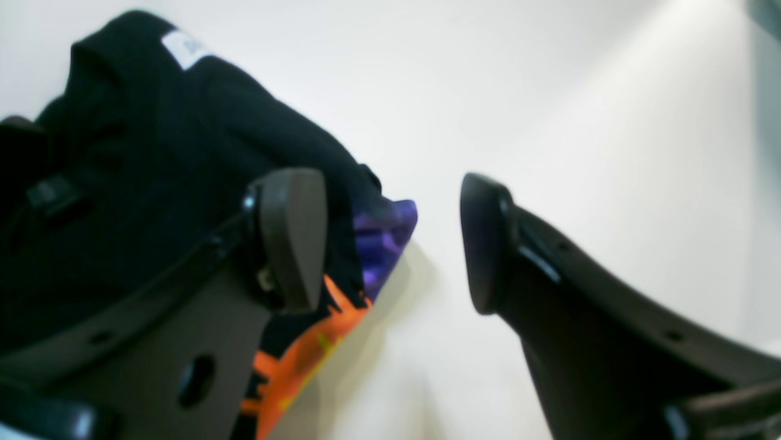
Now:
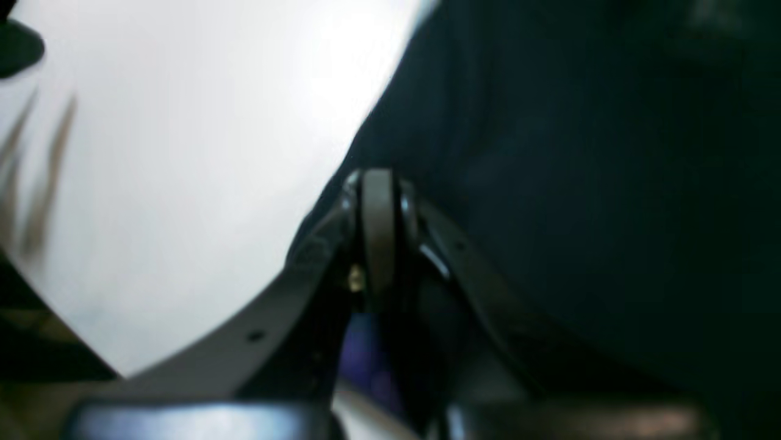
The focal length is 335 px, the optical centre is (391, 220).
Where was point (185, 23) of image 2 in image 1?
out of view
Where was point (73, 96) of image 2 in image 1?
out of view
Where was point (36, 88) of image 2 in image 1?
out of view
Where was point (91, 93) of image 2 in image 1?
out of view
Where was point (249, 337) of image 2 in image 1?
on the gripper
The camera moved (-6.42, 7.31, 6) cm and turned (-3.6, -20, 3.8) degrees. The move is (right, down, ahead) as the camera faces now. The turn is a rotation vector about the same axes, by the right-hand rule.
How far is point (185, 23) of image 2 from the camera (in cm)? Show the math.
Same point in image 1: out of view, so can't triangulate
Depth by eye ≈ 23.0 cm
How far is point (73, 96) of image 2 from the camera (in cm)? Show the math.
Same point in image 1: out of view, so can't triangulate
Depth by eye ≈ 24.7 cm
